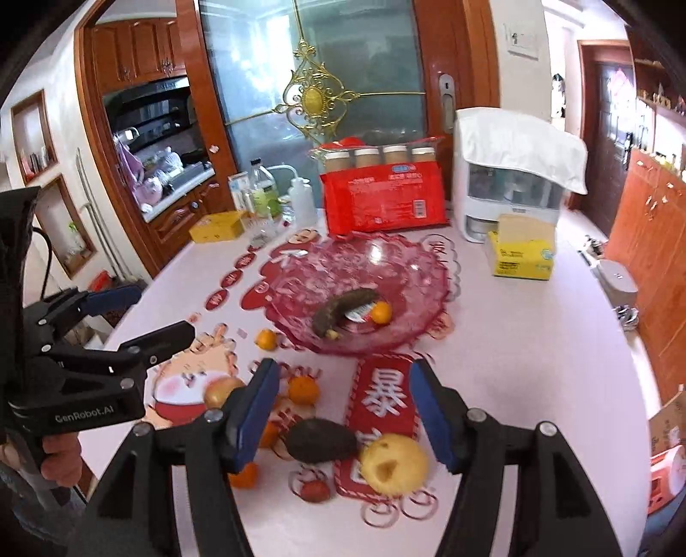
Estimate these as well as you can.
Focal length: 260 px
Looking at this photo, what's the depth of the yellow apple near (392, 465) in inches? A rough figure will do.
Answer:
The camera is 8 in from the yellow apple near (392, 465).
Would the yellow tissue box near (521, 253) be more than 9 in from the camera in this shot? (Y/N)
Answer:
Y.
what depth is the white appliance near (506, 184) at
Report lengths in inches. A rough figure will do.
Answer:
17 in.
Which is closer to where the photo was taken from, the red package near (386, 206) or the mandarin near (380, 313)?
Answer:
The closer one is the mandarin.
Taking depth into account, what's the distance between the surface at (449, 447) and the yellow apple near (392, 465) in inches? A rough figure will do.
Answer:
Just about 7 in.
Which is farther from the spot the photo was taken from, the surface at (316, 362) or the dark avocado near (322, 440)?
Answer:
The surface at (316, 362), by depth.
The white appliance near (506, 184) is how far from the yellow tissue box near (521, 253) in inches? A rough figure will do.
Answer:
6 in
